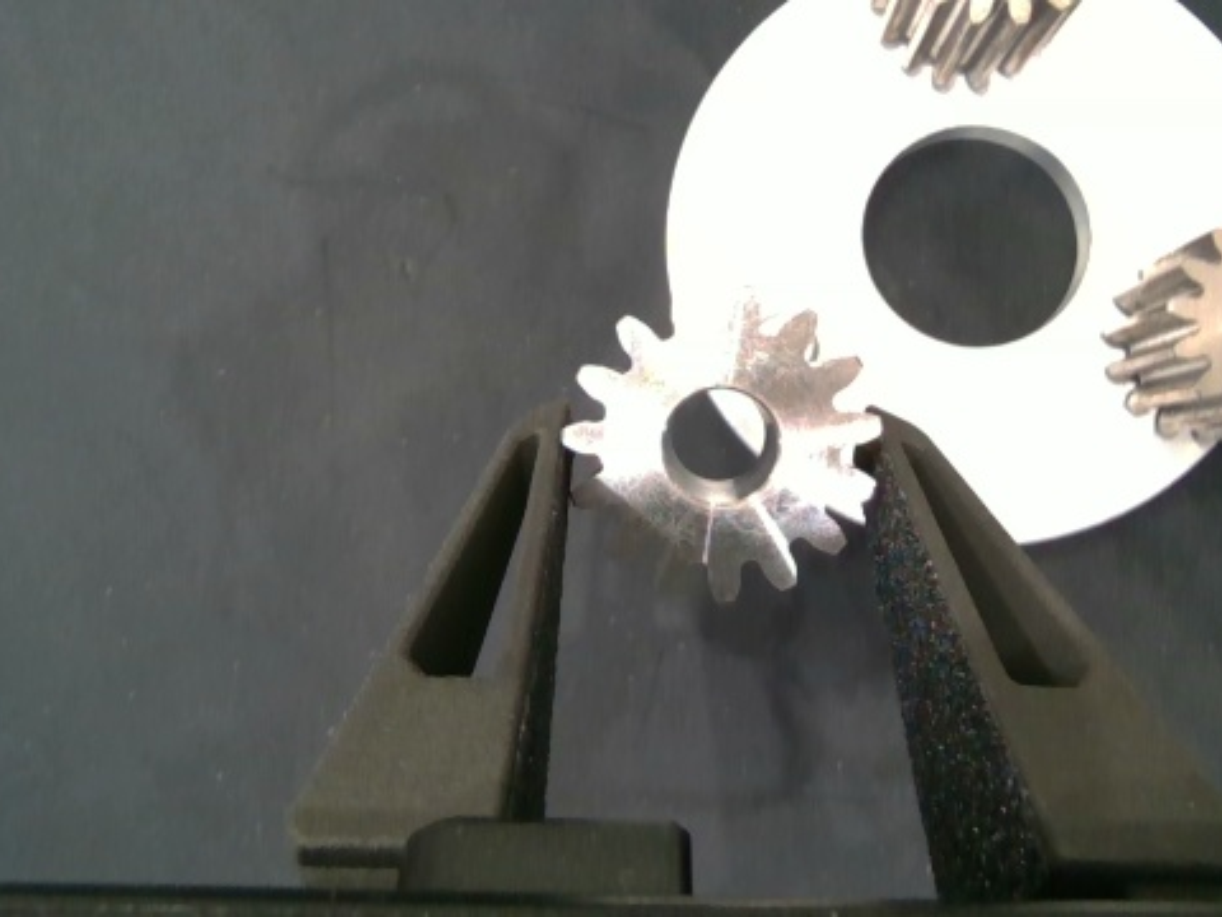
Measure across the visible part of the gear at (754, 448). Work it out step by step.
Physical size ~ 3.7 cm
Endpoints: (632, 364), (862, 523)
Apparent size = sqrt((862 - 632)**2 + (523 - 364)**2) = 280 px
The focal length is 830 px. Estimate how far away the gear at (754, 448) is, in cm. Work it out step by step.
Distance = focal length * physical size / apparent size = 830 * 3.7 / 280 = 11.0 cm
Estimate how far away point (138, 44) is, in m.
0.207
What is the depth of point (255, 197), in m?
0.203
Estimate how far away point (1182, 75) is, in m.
0.188
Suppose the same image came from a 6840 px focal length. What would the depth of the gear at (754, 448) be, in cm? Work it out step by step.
Distance = focal length * physical size / apparent size = 6840 * 3.7 / 280 = 90.4 cm
